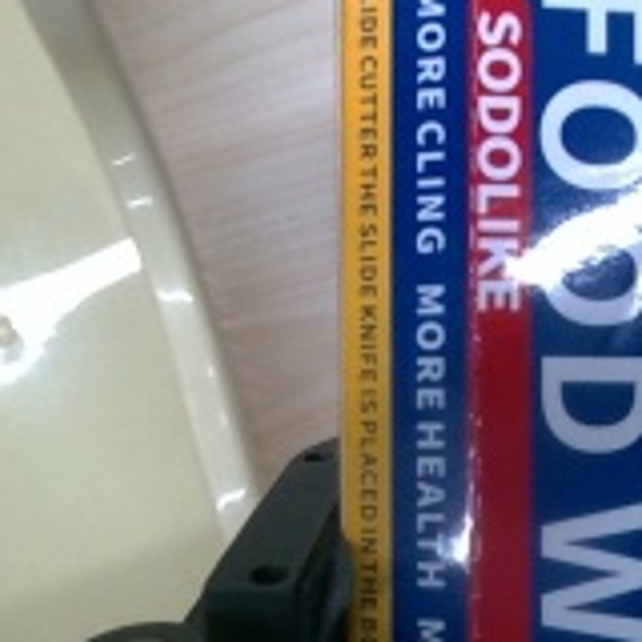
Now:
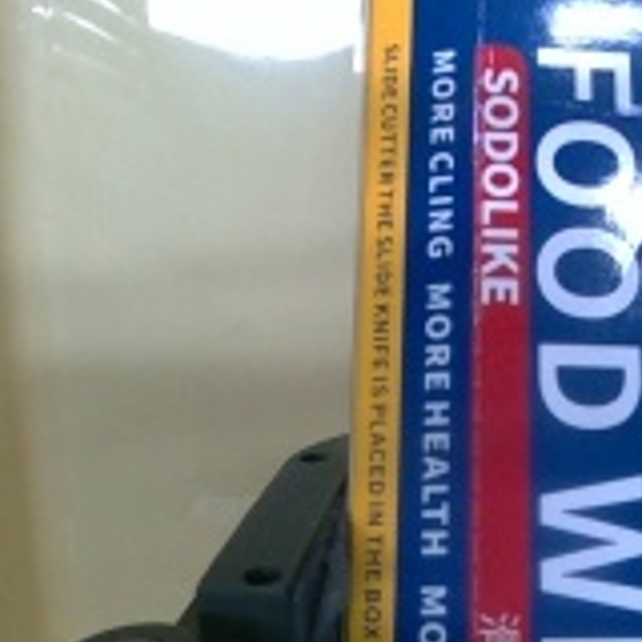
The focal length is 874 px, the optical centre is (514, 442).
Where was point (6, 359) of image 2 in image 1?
out of view
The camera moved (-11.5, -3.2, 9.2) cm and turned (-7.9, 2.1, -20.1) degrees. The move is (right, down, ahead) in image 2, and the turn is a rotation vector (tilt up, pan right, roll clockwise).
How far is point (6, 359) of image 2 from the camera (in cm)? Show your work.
In image 1: out of view, so can't triangulate
Depth ≈ 19.9 cm
